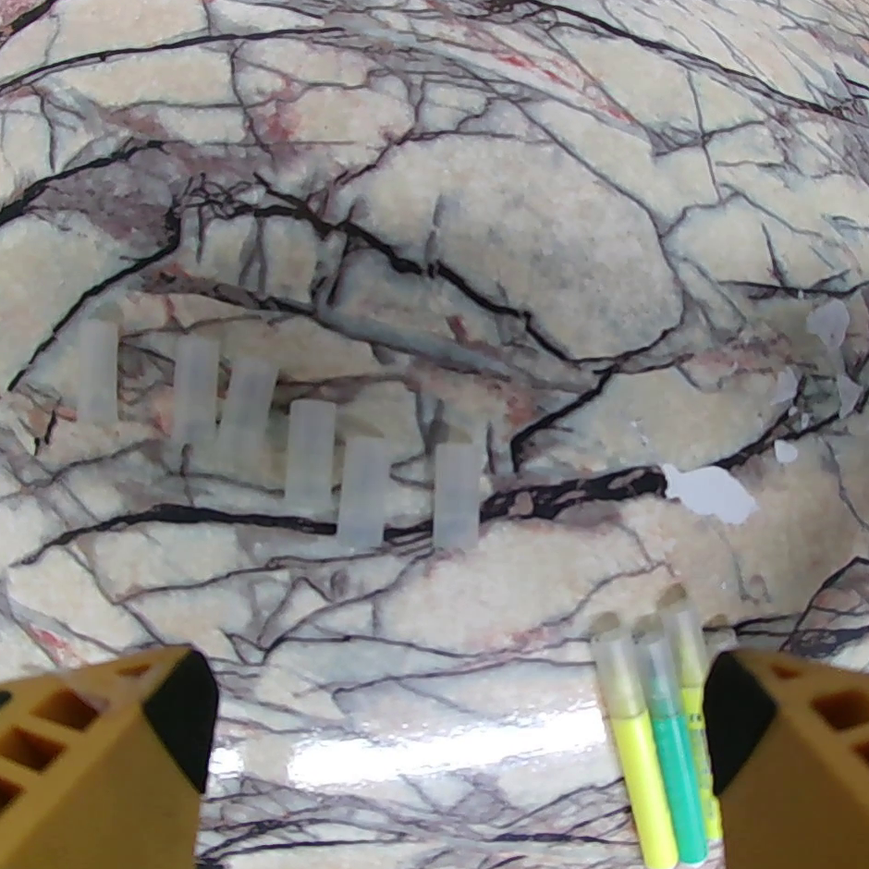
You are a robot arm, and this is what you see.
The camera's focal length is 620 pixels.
Q1. Suppose the picture is rotated 270 degrees clockwise. Is the pen cap @ <613, 652> then in the top or bottom half?
a) top b) bottom
A1. a) top

Q2. Which side should I shove the pen cap @ <613, 652> from, left or right, so it slides out of the frame across the more distant side edge?
a) left b) right
A2. b) right

